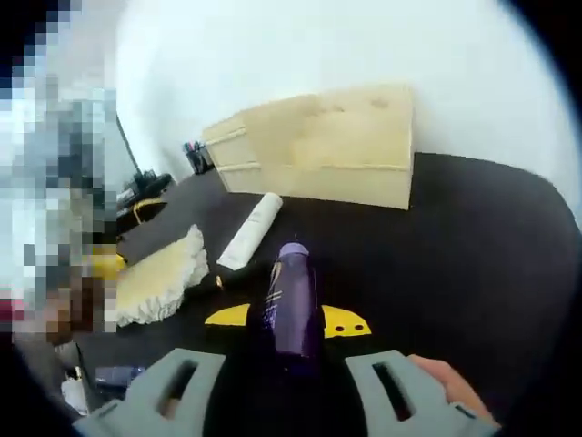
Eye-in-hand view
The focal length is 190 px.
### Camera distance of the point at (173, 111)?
That's 28.0 inches.

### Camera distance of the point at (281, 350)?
That's 3.0 inches.

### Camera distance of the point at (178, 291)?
That's 6.3 inches.

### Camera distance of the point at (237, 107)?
That's 20.1 inches.

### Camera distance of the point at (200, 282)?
That's 7.0 inches.

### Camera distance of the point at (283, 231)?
That's 9.1 inches.

